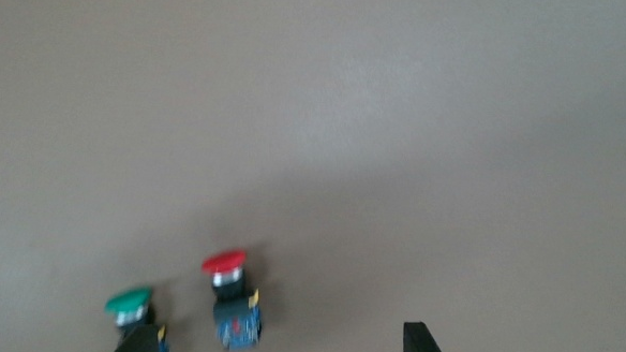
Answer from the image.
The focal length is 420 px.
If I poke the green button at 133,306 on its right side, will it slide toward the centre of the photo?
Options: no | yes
no
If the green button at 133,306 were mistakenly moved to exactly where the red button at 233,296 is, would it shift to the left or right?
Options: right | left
right
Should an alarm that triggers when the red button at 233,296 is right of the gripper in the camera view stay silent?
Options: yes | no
yes
